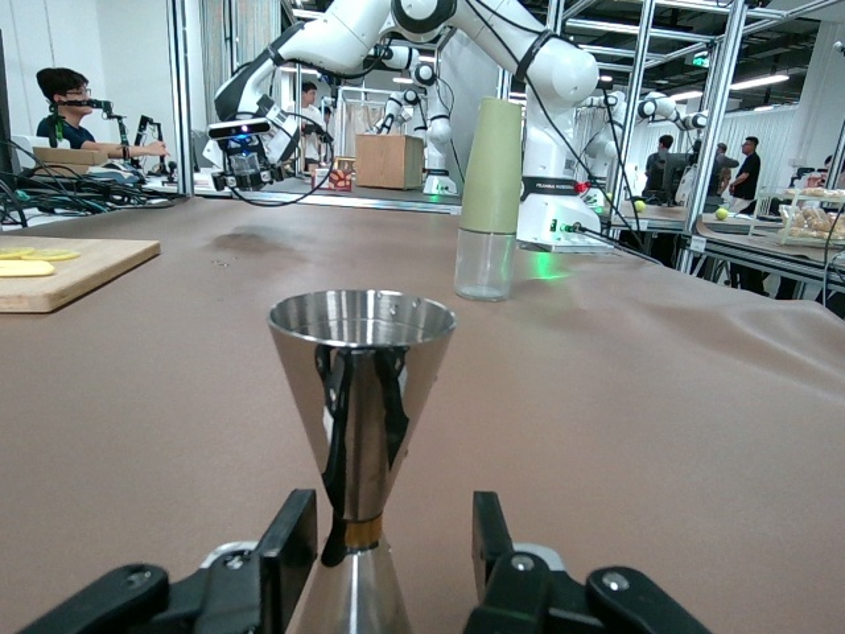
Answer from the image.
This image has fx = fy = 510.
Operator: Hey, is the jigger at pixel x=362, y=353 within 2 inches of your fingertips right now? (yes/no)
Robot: no
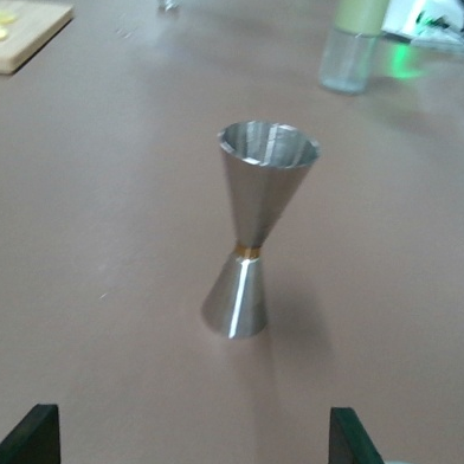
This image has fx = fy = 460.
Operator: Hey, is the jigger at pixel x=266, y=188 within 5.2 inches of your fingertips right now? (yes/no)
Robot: yes
